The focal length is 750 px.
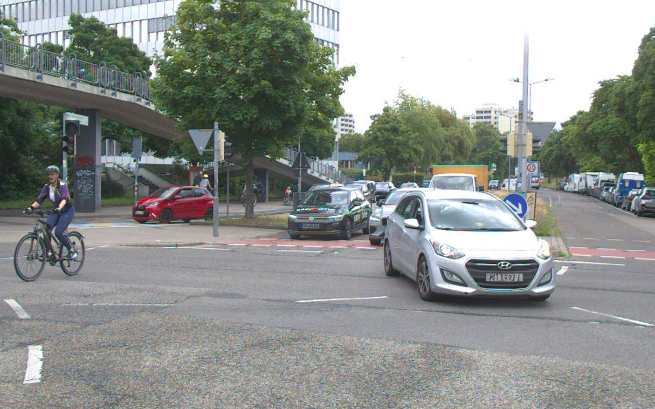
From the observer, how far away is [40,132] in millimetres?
41386

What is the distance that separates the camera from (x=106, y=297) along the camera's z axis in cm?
1011

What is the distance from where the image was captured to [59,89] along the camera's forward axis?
30.7 meters

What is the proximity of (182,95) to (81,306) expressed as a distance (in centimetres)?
1653

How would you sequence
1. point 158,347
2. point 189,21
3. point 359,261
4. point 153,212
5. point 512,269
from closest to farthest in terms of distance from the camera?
point 158,347 < point 512,269 < point 359,261 < point 189,21 < point 153,212

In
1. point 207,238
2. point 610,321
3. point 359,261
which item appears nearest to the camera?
point 610,321

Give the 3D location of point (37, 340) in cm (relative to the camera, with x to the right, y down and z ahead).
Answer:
(-285, 127, 734)

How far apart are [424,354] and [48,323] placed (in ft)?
13.4

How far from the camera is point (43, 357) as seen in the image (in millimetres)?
6563

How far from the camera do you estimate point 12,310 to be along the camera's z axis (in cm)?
888

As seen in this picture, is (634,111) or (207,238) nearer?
(207,238)

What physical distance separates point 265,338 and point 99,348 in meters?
1.57

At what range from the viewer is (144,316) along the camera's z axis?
28.8 feet

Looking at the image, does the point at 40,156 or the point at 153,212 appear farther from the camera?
the point at 40,156

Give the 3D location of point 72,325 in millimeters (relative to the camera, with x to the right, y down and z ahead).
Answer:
(-2771, 1251, 8118)

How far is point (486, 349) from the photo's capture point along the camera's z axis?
730cm

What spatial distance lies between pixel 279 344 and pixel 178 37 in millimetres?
20372

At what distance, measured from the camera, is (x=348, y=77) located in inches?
1125

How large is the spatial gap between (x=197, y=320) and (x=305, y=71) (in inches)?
809

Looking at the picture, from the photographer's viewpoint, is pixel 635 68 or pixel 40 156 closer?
pixel 635 68

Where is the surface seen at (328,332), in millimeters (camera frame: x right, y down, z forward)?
(13, 1295, 8031)

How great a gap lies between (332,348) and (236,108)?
18.4 metres

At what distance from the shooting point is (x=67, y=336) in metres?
7.49
